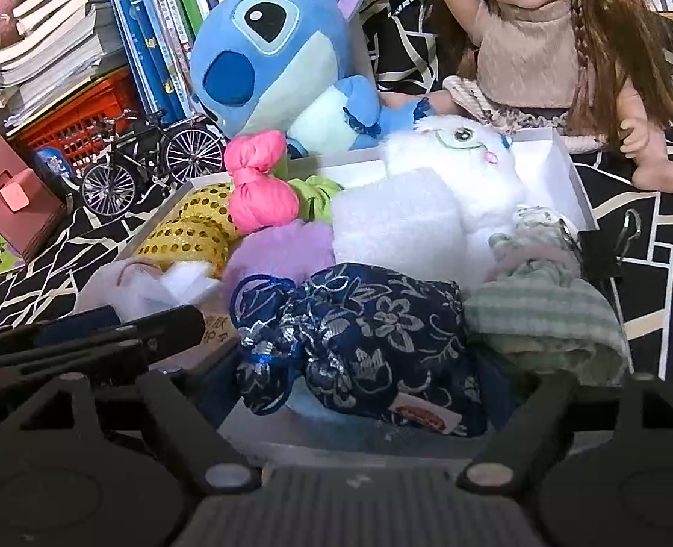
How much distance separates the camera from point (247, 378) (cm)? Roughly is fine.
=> Roughly 12cm.
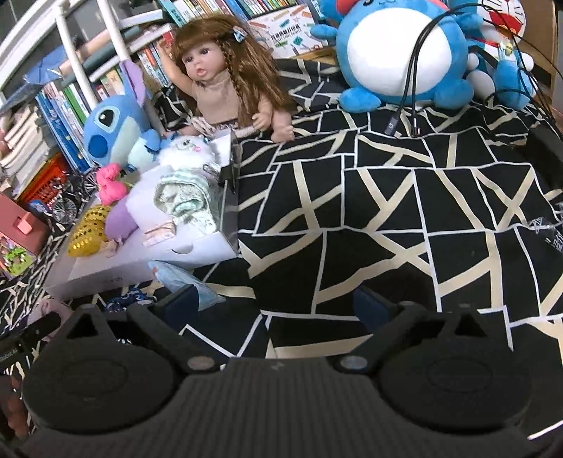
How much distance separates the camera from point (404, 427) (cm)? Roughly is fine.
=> Roughly 3cm.
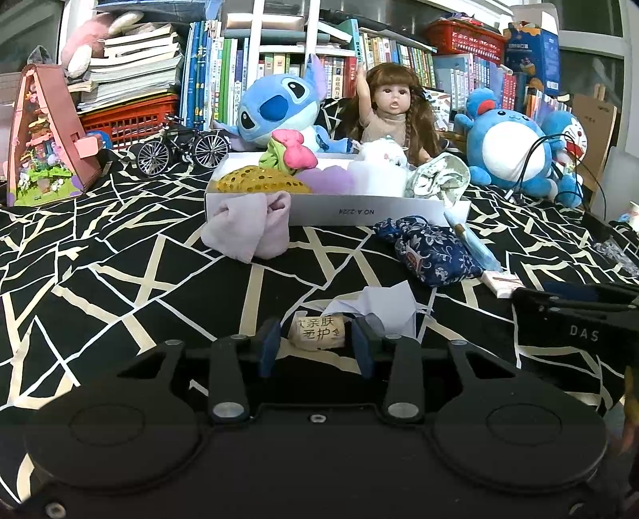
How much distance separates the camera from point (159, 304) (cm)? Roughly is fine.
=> Roughly 18cm.
